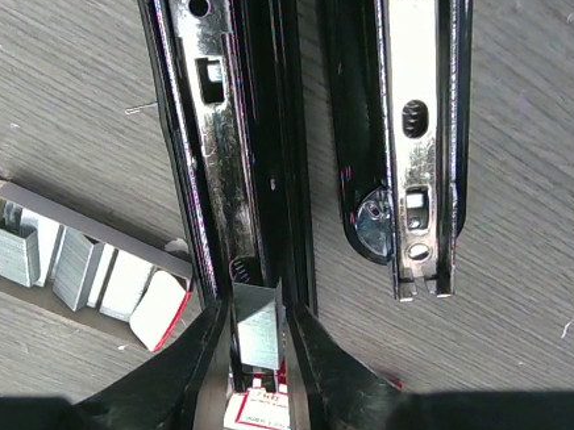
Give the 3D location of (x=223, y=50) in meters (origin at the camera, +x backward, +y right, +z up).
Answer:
(-0.109, -0.013, 0.034)

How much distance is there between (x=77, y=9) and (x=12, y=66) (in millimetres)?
26

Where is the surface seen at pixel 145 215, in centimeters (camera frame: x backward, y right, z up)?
(-16.9, -4.7, 0.0)

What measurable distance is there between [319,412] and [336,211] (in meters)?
0.10

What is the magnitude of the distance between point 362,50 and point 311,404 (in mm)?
82

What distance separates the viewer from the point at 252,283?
141mm

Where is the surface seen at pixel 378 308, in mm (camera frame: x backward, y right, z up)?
(-189, 33, -34)

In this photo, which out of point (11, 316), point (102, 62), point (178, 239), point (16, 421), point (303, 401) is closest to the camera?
point (16, 421)

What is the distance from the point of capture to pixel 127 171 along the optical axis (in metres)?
0.16

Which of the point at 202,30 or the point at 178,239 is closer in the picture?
the point at 202,30

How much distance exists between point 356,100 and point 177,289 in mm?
87

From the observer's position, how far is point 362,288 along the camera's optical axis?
183 millimetres

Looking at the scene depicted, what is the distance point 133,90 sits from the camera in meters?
0.14

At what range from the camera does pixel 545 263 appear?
0.568ft

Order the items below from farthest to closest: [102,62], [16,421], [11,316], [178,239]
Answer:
[11,316], [178,239], [102,62], [16,421]

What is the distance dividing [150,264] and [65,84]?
6.3 cm

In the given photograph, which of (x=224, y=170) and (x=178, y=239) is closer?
(x=224, y=170)

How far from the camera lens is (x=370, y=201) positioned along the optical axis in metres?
0.15

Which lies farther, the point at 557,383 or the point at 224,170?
the point at 557,383

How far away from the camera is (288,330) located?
13.0 centimetres

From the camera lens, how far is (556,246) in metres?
0.17

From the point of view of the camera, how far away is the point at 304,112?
146 mm

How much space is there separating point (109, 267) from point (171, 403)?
0.11 metres
